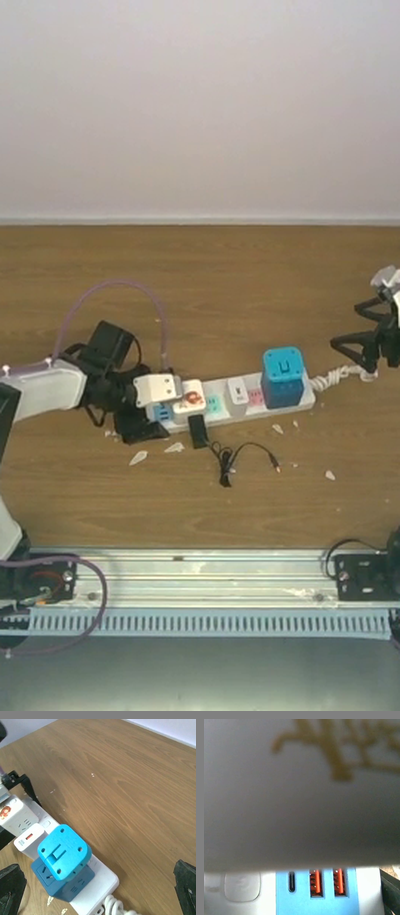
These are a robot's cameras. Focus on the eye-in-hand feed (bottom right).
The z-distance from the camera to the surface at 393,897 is 6 centimetres.
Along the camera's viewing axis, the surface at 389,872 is 10 centimetres out.
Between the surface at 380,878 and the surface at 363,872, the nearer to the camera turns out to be the surface at 380,878.
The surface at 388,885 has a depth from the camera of 7 centimetres.
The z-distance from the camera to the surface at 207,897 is 6 centimetres.
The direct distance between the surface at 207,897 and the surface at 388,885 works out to 8 centimetres.
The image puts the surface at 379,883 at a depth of 7 centimetres.
